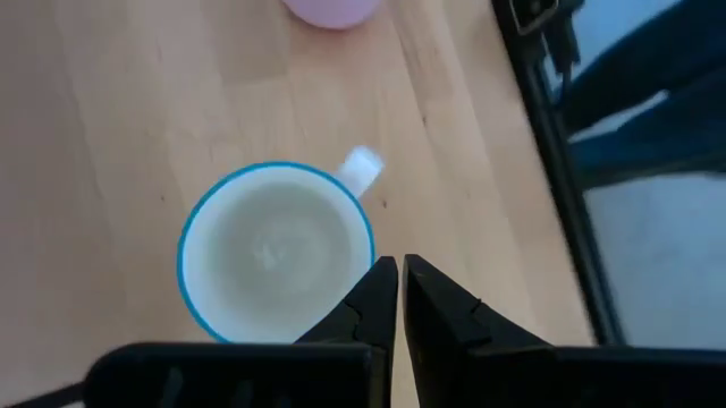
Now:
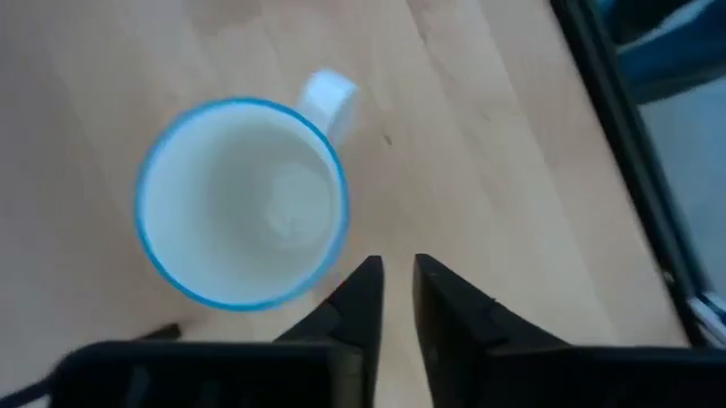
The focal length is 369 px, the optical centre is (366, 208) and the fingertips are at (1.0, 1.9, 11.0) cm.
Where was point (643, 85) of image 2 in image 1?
[590, 174]
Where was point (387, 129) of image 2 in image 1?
[385, 196]
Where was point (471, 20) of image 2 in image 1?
[464, 112]
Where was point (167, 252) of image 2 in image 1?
[197, 291]
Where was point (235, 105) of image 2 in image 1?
[279, 167]
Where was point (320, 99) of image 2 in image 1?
[355, 167]
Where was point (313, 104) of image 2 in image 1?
[348, 170]
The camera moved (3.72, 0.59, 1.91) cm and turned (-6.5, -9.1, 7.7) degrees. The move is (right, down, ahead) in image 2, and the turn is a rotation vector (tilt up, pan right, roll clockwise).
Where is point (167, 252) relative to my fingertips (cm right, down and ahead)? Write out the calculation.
Match in image 1: (197, 291)
Lens distortion: small
Corrected for the turn = (197, 291) rotated by (6.5, 9.1, -7.7) degrees = (275, 261)
Parallax in x = 275 - 167 = 108 px
Pixels from centre = 275 - 366 = -91 px
Depth = (focal length · move right - pixels from centre · move ahead) / parallax = (369 · 3.72 - (-91) · 1.91) / 108 = (1372.68 - (-173.81)) / 108 = 1546.49 / 108 = 14.3 cm
Right of the camera = (x - centre x) · depth / focal length = (167 - 366) · 14.3 / 369 = -7.7 cm
Down from the camera = (y - centre y) · depth / focal length = (252 - 208) · 14.3 / 369 = 1.7 cm
Offset = (right, down, depth) - fingertips = (-7.7, 1.7, 14.3) - (1.0, 1.9, 11.0) = (-8.7, -0.2, 3.3) cm
Is that point where the fingertips would close? no
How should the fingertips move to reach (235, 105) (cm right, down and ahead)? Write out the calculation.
Match in image 1: (279, 167)
Lens distortion: small
Corrected for the turn = (279, 167) rotated by (6.5, 9.1, -7.7) degrees = (331, 134)
Parallax in x = 331 - 235 = 96 px
Pixels from centre = 331 - 366 = -35 px
Depth = (focal length · move right - pixels from centre · move ahead) / parallax = (369 · 3.72 - (-35) · 1.91) / 96 = (1372.68 - (-66.85)) / 96 = 1439.53 / 96 = 15.0 cm
Right of the camera = (x - centre x) · depth / focal length = (235 - 366) · 15.0 / 369 = -5.3 cm
Down from the camera = (y - centre y) · depth / focal length = (105 - 208) · 15.0 / 369 = -4.2 cm
Offset = (right, down, depth) - fingertips = (-5.3, -4.2, 15.0) - (1.0, 1.9, 11.0) = (-6.3, -6.1, 4.0) cm
Is that point where the fingertips would close? no
